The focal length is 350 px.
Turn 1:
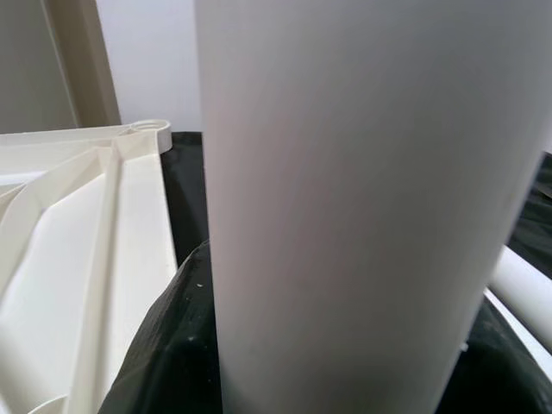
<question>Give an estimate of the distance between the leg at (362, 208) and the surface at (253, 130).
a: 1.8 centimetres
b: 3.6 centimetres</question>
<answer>a</answer>
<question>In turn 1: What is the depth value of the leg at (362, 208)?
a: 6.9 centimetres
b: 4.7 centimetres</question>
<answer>b</answer>
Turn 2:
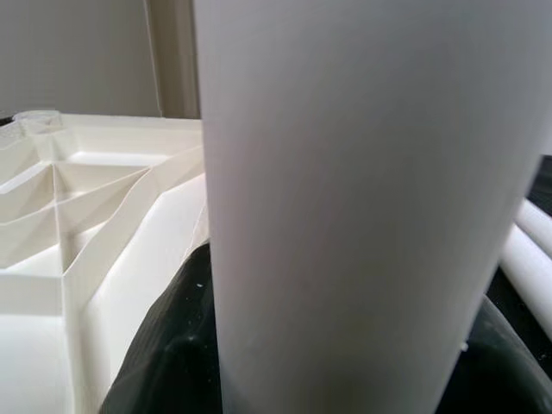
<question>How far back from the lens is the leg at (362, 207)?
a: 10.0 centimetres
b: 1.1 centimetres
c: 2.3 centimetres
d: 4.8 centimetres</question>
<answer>d</answer>
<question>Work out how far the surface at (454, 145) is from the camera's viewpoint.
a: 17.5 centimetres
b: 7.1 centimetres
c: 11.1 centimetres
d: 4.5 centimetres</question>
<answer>d</answer>
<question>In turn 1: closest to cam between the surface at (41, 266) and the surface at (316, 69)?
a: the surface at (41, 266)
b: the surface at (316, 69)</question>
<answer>b</answer>
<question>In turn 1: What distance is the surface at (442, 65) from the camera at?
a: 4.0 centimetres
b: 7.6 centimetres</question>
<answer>a</answer>
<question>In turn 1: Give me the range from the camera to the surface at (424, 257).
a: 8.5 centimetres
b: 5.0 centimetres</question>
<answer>b</answer>
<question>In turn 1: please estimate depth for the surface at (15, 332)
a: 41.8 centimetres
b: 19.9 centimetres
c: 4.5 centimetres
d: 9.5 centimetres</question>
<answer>b</answer>
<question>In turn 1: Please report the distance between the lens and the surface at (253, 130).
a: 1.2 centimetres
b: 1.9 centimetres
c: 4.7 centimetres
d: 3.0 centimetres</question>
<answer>c</answer>
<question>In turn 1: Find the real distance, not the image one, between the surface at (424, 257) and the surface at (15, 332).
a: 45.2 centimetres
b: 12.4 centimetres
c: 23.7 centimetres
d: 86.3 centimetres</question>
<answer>c</answer>
